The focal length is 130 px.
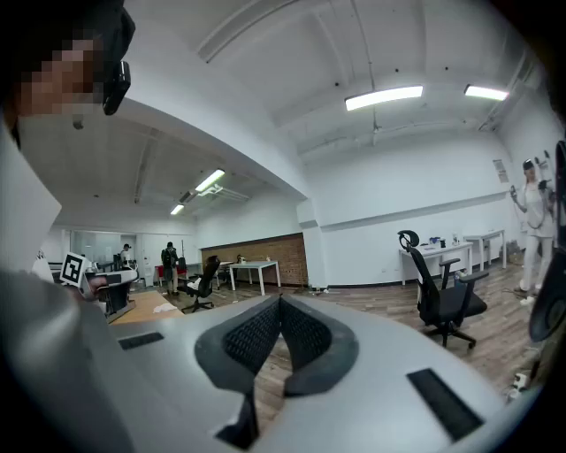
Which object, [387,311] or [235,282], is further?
[235,282]

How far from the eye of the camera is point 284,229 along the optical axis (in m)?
3.492

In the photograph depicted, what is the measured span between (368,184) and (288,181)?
67.54 inches

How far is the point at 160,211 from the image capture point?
4.656 meters

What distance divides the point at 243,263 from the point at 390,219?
376.2 cm

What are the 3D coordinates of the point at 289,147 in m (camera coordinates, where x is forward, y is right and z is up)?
(2.507, 0.163, 1.710)

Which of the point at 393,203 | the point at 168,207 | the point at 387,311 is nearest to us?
the point at 387,311

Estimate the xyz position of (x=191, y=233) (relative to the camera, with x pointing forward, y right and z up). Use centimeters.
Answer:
(576.8, -437.9, -16.2)

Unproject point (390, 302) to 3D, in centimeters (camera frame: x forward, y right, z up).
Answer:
(163.5, 174.3, -116.1)

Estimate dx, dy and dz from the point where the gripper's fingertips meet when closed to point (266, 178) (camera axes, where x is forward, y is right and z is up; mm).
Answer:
(1809, -219, 824)

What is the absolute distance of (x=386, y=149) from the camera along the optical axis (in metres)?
2.198

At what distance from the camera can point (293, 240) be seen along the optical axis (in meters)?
3.454

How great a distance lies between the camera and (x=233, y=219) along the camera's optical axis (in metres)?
4.559

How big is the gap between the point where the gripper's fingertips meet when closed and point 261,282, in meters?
3.156

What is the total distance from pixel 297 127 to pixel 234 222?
3463 millimetres

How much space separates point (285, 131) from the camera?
2178 millimetres

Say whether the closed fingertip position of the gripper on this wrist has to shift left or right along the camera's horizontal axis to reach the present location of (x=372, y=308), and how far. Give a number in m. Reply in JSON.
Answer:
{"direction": "right", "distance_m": 1.396}

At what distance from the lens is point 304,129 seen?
2.303 m

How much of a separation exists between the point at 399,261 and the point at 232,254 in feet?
16.071

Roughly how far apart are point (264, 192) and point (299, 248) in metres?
1.922

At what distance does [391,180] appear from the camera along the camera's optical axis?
218.2 centimetres

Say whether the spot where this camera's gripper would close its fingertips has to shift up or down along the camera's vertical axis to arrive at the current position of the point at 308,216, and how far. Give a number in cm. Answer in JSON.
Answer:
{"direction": "up", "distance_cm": 35.1}

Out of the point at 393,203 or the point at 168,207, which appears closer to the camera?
the point at 393,203

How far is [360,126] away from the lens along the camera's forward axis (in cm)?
208.7

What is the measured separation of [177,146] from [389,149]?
429.0cm

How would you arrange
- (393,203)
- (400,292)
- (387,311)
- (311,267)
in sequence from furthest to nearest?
(311,267)
(393,203)
(400,292)
(387,311)

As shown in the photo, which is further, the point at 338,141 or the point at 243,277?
the point at 243,277
